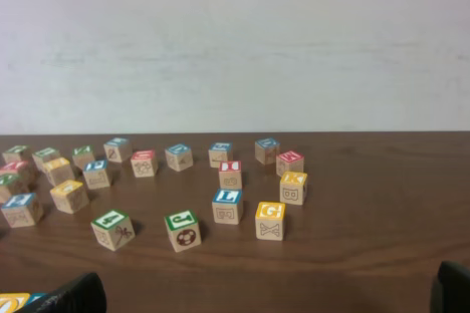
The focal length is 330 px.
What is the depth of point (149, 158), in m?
0.48
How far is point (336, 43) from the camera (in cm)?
53.6
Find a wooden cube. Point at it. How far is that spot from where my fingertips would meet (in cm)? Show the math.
Where the fingertips would meet: pixel (261, 298), depth ≈ 9.5 cm
Wooden cube: pixel (111, 226), depth ≈ 34.5 cm
Ahead = object depth - fingertip depth = 34.5 - 9.5 = 25.0 cm
Right of the fingertips ≈ -15.9 cm
Down from the fingertips ≈ 1.5 cm
Straight-line distance = √(ahead² + right² + down²) = √(25.0² + (-15.9)² + 1.5²) = 29.7 cm
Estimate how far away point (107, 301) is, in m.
0.30
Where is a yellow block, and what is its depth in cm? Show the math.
Position in the image: (270, 211)
Edge pixels: (257, 209), (283, 211)
Apparent size = √((283 - 257)² + (211 - 209)²) = 26 px
True size ≈ 2.9 cm
Depth = focal length × true size / apparent size = 330 × 2.9 / 26 = 36.8 cm
